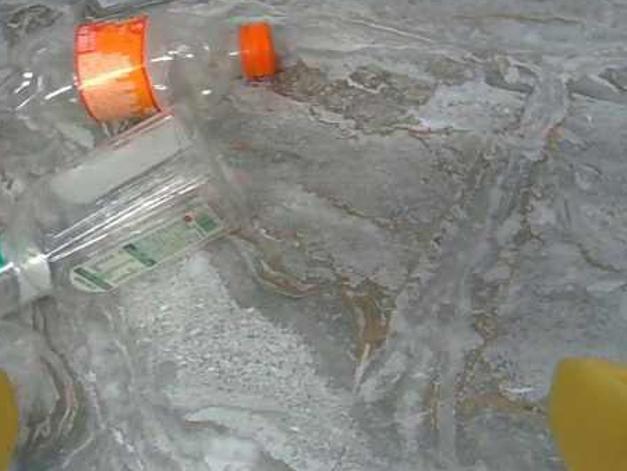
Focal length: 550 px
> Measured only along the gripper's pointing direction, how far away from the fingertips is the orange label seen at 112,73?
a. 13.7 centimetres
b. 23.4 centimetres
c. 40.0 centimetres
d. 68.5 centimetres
b
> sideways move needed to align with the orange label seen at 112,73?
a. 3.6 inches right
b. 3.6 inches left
b
